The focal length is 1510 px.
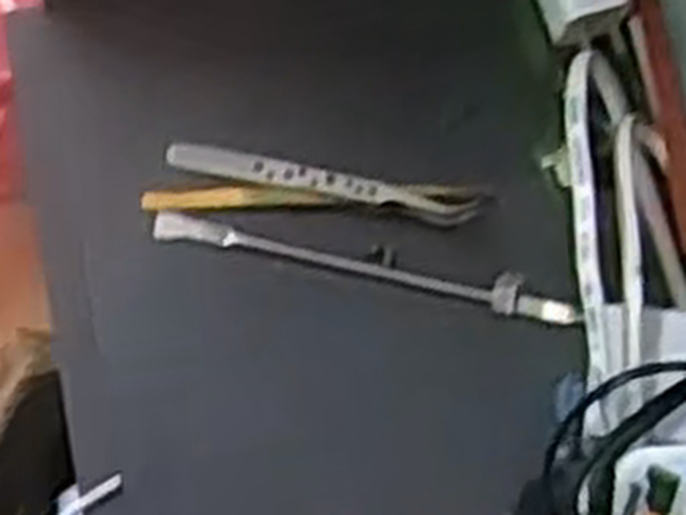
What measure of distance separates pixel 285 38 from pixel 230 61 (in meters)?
0.02

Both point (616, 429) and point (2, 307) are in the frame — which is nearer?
point (616, 429)

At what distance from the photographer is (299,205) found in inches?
22.49

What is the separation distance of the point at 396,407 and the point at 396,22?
148mm

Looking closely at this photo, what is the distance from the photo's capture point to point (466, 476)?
0.55 meters

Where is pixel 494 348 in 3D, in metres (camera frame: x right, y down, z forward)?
(0.056, 0.034, 0.567)

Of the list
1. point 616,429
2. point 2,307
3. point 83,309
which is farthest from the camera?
point 2,307

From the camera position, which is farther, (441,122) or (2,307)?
(2,307)

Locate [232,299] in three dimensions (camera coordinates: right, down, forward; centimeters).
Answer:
(-4.2, 1.6, 57.3)

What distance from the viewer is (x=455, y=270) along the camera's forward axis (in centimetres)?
57.0

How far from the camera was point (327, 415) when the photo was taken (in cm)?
56.6

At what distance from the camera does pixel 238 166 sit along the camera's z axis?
0.57 metres

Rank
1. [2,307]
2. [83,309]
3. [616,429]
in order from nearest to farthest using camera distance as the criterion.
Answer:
[616,429] < [83,309] < [2,307]

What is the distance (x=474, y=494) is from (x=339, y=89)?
0.16 meters

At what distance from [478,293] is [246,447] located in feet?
0.34

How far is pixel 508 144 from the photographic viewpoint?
1.923 feet

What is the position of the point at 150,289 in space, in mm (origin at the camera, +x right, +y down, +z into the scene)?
(-74, 12, 573)

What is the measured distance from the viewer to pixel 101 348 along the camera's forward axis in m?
0.58

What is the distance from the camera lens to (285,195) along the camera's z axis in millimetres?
572

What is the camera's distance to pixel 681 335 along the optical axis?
53.9cm

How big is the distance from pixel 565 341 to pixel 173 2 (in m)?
0.19

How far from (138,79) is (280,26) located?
59 mm
